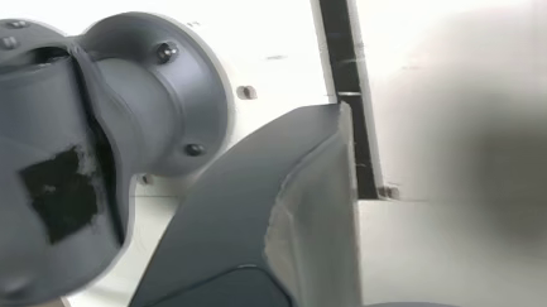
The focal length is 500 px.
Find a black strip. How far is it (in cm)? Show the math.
Pixel: (332, 1)
Edge pixels: (325, 72), (364, 65)
Apparent size = √((364 - 325)² + (72 - 65)²) = 40 px
Physical size ≈ 2.2 cm
Depth = focal length · physical size / apparent size = 500 · 2.2 / 40 = 27.5 cm
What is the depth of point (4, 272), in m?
0.205
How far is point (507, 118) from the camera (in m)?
0.260
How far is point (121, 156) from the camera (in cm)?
24.1
